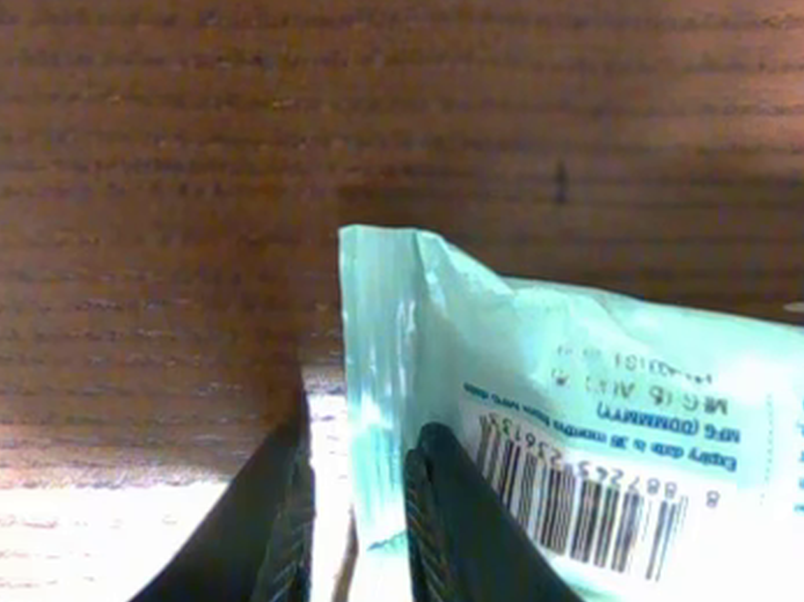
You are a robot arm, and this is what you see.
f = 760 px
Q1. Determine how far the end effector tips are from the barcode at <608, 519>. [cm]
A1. 3.2

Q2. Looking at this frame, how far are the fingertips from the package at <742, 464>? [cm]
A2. 4.7

